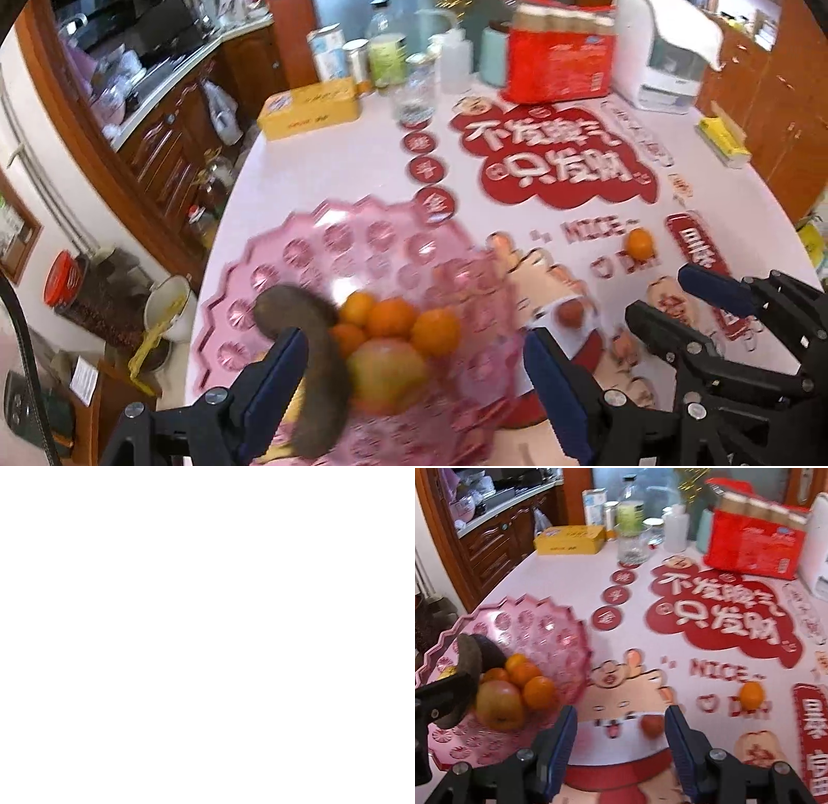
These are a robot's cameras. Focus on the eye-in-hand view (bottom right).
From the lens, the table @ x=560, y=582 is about 48 cm away.
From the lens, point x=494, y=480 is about 152 cm away.
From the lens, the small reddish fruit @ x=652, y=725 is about 24 cm away.
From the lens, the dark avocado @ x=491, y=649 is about 29 cm away.
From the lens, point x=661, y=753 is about 23 cm away.
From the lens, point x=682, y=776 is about 8 cm away.
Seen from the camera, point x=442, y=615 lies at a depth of 110 cm.
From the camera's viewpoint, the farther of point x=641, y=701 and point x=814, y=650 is point x=814, y=650.
